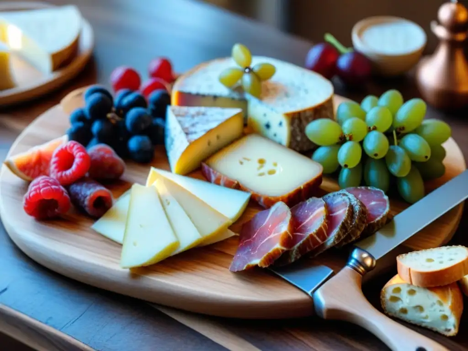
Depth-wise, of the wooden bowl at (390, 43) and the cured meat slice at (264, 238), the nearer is the cured meat slice.
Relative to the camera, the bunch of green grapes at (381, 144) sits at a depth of 56.5 centimeters.
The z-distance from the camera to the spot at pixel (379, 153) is 56.7 centimeters.
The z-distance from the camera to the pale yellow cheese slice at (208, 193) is 58.3 centimeters.
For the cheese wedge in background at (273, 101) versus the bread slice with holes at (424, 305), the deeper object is the cheese wedge in background.
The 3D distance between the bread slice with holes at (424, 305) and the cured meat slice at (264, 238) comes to 11.1 centimeters.
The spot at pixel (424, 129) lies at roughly 58.7 centimeters from the camera.
